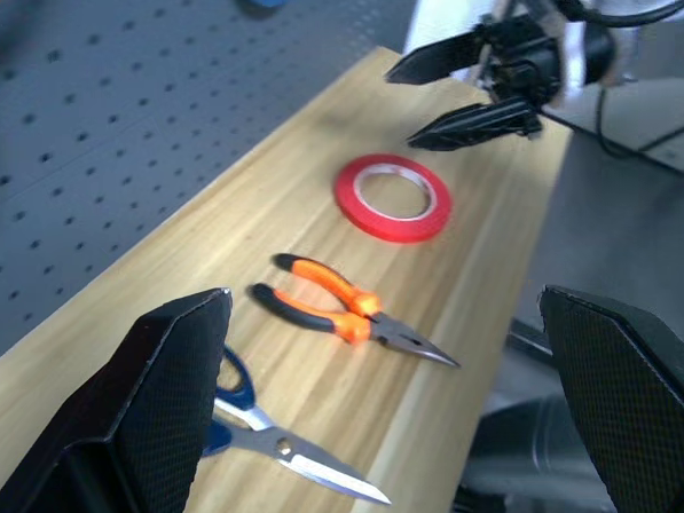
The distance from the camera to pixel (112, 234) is 326mm.
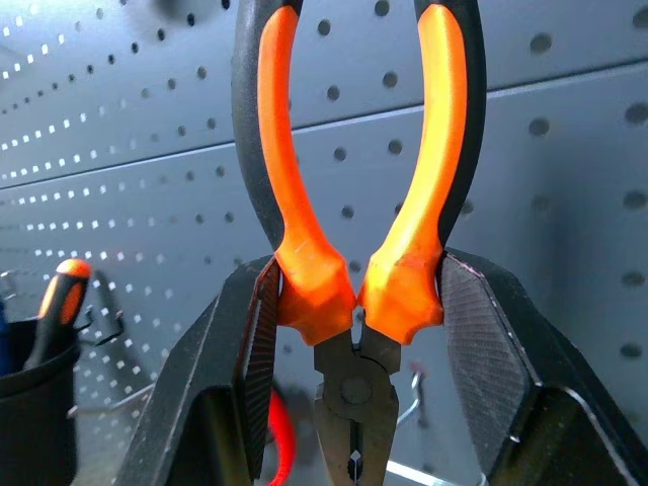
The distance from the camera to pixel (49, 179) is 325mm.
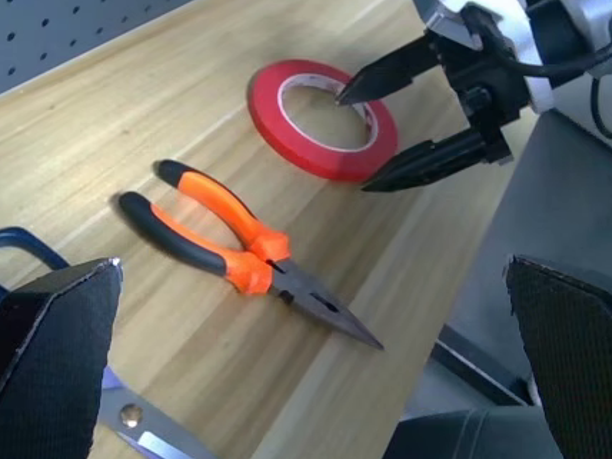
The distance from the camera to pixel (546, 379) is 93mm.
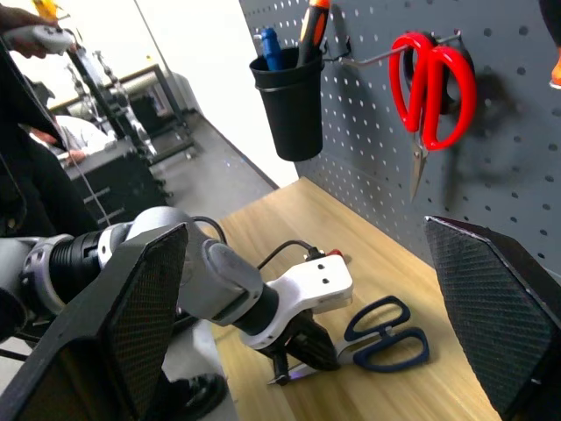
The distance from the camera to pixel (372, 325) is 392mm.
